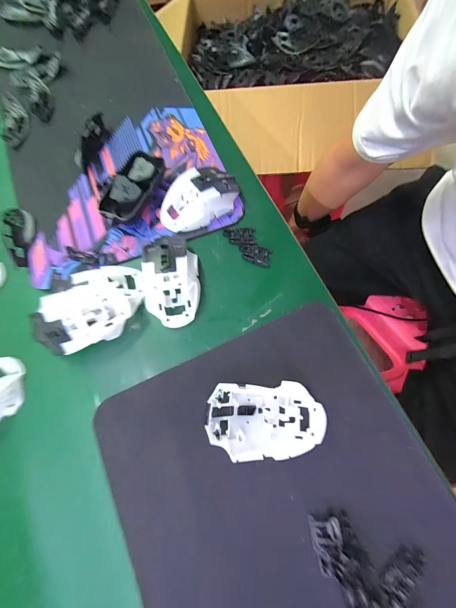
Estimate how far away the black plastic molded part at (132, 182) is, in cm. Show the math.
Edge pixels: (153, 156), (110, 219)
Physical size ~ 10.5 cm
Size in pixels = sqrt((153 - 110)**2 + (219 - 156)**2) = 76 px
Focal length ~ 270 px
Depth = focal length * physical size / size in pixels = 270 * 10.5 / 76 = 37.3 cm
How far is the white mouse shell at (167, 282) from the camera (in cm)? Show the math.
Edge pixels: (168, 236), (175, 328)
Physical size ~ 11.2 cm
Size in pixels = sqrt((175 - 168)**2 + (328 - 236)**2) = 92 px
Depth = focal length * physical size / size in pixels = 270 * 11.2 / 92 = 32.9 cm
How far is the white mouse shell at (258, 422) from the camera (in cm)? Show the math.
Edge pixels: (204, 424), (327, 420)
Physical size ~ 12.4 cm
Size in pixels = sqrt((327 - 204)**2 + (424 - 420)**2) = 123 px
Depth = focal length * physical size / size in pixels = 270 * 12.4 / 123 = 27.2 cm
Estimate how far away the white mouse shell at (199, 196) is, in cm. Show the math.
Edge pixels: (163, 200), (236, 200)
Physical size ~ 9.9 cm
Size in pixels = 236 - 163 = 73 px
Depth = focal length * physical size / size in pixels = 270 * 9.9 / 73 = 36.6 cm
